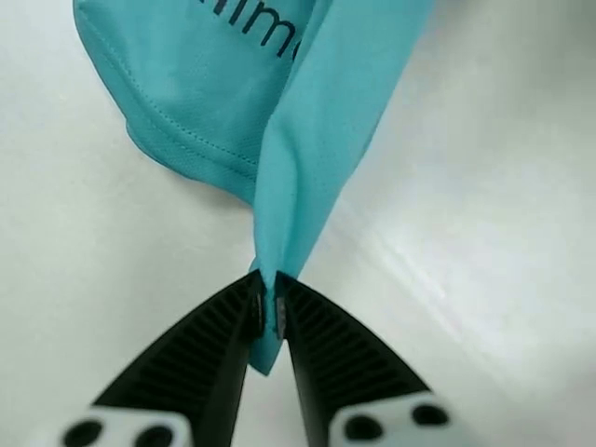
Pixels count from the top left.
> camera to the surface at (264, 430) distance pls
Use a full sentence.
Seen from the camera, the surface at (264, 430) lies at a depth of 0.260 m.
> The surface at (484, 329) and the surface at (538, 391): distance? Use a full sentence.
The vector from the surface at (484, 329) to the surface at (538, 391) has a length of 0.038 m.
> Is the surface at (484, 329) in excess of 0.4 m from the lens?
No.
> Need the closer of the surface at (58, 431) and the surface at (429, 234) to the camera. Use a full sentence.
Comparing the surface at (58, 431) and the surface at (429, 234), the smaller distance from the camera belongs to the surface at (58, 431).
> How far is the surface at (124, 83) located from the surface at (429, 234)? Use a full sentence.
The direct distance between the surface at (124, 83) and the surface at (429, 234) works out to 0.155 m.
> What's the distance from my viewpoint to the surface at (448, 380)? Use a full sentence.
The camera sees the surface at (448, 380) at a depth of 0.210 m.
> Is the gap between the camera and the surface at (538, 391) smaller than 0.3 m?
Yes.
